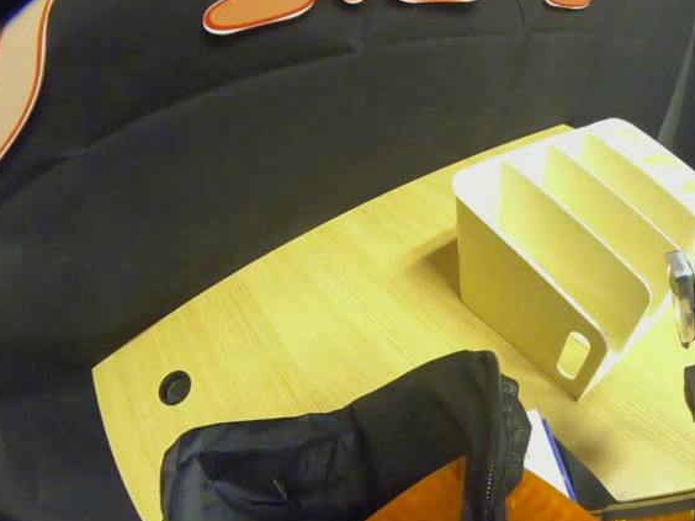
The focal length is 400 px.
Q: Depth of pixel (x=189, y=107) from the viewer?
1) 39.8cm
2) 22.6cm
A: 1) 39.8cm
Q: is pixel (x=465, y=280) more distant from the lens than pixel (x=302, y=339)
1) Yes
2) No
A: 2) No
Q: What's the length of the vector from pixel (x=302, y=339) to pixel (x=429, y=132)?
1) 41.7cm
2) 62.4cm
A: 1) 41.7cm
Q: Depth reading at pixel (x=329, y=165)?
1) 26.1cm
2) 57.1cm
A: 2) 57.1cm
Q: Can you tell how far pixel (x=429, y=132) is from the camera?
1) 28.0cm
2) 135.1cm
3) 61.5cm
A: 3) 61.5cm
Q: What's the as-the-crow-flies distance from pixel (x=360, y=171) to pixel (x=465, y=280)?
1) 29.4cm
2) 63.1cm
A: 1) 29.4cm
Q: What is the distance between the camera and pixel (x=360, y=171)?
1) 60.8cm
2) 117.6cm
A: 1) 60.8cm
